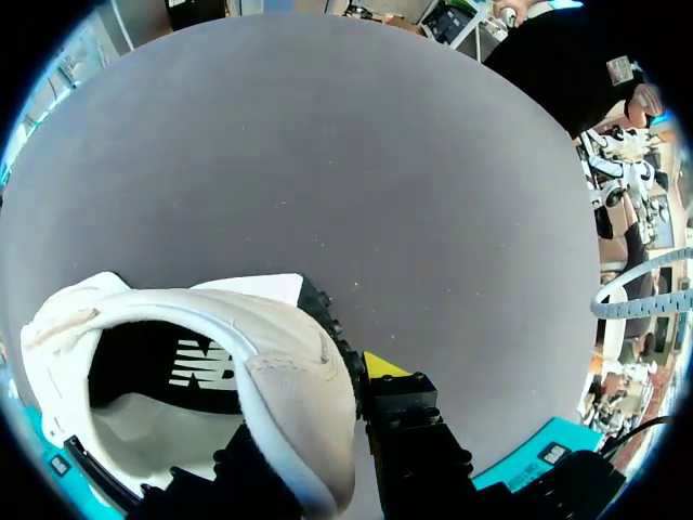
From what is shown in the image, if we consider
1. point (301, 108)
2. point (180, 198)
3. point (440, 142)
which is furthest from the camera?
point (440, 142)

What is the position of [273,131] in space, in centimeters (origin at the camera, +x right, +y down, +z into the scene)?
(-5.3, -10.0, 14.5)

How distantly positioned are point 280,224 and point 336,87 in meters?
0.14

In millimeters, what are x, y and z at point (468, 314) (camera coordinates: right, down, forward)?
(105, 42, 172)

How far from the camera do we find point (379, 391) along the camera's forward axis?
7.6 cm

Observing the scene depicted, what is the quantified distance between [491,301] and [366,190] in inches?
5.88

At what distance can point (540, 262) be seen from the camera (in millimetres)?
204

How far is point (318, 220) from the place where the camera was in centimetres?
14.9

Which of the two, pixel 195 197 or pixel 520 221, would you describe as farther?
pixel 520 221

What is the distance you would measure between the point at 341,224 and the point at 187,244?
4.23 inches

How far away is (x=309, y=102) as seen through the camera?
152 mm

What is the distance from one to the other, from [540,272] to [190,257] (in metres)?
0.35

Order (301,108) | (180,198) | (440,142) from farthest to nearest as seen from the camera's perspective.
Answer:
(440,142) > (301,108) > (180,198)

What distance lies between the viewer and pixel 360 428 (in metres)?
0.14

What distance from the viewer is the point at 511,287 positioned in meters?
0.19

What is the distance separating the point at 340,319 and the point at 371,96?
0.19m

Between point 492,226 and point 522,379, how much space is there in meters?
0.19

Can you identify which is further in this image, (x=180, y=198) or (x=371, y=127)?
(x=371, y=127)

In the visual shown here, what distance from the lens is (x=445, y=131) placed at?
0.18 metres

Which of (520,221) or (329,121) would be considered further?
(520,221)

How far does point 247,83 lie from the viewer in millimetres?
141

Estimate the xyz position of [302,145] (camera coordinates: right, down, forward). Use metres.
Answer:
(-0.030, -0.087, 0.149)

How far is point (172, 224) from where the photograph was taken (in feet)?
0.41
